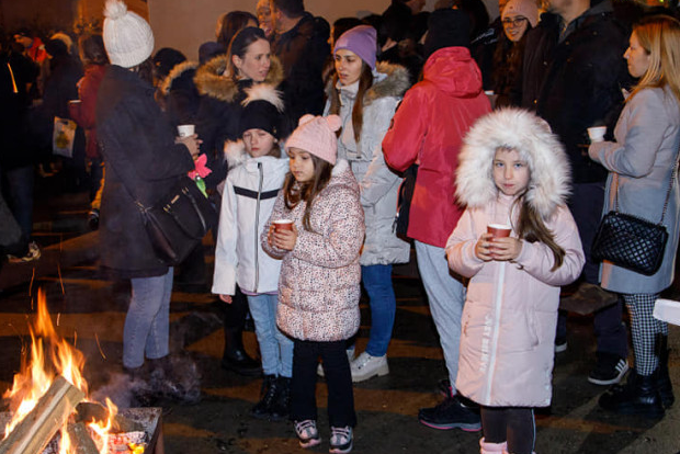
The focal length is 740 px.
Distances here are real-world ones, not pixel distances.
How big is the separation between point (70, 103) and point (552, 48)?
18.3 ft

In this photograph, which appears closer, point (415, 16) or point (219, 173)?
point (219, 173)

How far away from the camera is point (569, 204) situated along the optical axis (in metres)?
5.53

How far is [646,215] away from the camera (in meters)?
4.80

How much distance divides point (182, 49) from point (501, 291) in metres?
10.0

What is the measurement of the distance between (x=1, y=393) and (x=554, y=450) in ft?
12.9

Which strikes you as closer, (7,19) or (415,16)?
(415,16)

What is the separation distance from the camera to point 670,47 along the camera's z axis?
4609 mm

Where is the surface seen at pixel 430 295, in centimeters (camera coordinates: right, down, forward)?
(59, 45, 482)

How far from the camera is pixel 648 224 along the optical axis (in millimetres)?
4707

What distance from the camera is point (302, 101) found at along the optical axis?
6565 mm

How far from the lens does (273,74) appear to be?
5.50 metres

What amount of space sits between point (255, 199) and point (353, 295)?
0.97 metres

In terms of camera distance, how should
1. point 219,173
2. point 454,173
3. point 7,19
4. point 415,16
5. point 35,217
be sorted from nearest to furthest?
point 454,173, point 219,173, point 415,16, point 35,217, point 7,19

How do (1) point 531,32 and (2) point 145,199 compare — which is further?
(1) point 531,32

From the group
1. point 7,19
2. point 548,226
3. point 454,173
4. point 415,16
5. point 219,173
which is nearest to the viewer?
point 548,226

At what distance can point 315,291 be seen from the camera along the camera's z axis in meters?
4.31

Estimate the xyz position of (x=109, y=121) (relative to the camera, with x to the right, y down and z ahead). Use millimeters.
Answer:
(-1501, -689, 4735)

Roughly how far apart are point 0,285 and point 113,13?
7.38ft

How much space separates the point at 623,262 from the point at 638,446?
113cm

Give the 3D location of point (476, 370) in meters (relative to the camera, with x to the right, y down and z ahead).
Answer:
(0.70, 0.74, 3.83)

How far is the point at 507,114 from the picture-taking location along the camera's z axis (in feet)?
12.6

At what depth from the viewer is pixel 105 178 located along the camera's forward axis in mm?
5025
